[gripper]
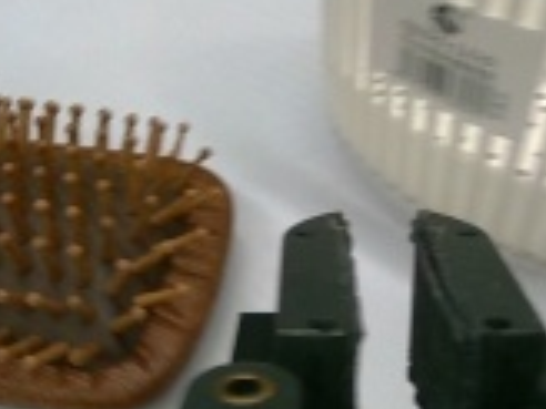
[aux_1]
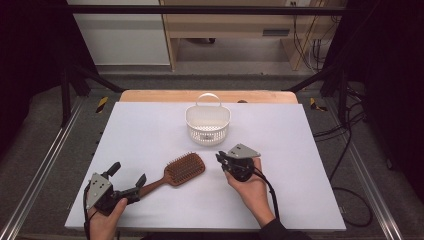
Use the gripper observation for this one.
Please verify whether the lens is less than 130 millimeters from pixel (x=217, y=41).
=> nope
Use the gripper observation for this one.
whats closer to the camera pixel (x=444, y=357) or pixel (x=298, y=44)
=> pixel (x=444, y=357)
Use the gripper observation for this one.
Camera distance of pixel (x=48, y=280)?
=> approx. 180 millimeters
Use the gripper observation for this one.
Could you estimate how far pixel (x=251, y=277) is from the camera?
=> approx. 201 millimeters
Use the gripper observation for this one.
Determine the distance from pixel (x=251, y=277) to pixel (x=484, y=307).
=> approx. 127 millimeters
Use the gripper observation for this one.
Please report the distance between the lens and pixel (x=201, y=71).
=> approx. 276 millimeters
